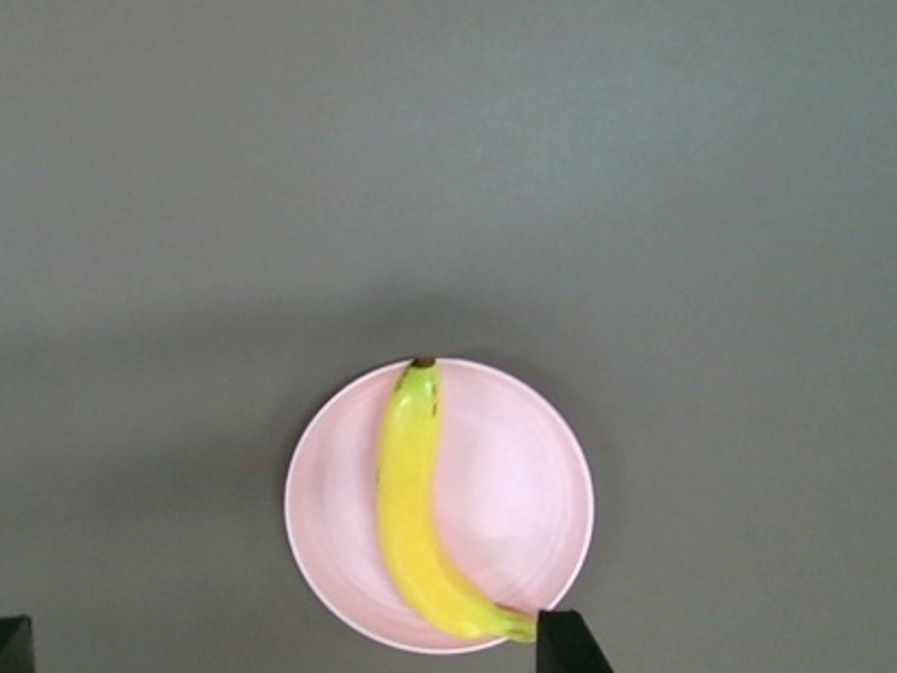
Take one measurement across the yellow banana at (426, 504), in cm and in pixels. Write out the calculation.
Actual size ≈ 16.6 cm
Endpoints: (388, 403), (478, 639)
Size in pixels = √((478 - 388)² + (639 - 403)²) = 253 px
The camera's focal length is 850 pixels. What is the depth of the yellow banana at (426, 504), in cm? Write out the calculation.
Distance from the camera = focal length × actual size / size in pixels = 850 × 16.6 / 253 = 55.8 cm
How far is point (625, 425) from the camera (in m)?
0.553
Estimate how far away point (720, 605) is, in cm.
56.1
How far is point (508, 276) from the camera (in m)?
0.549
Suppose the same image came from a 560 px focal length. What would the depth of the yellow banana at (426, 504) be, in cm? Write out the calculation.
Distance from the camera = focal length × actual size / size in pixels = 560 × 16.6 / 253 = 36.7 cm
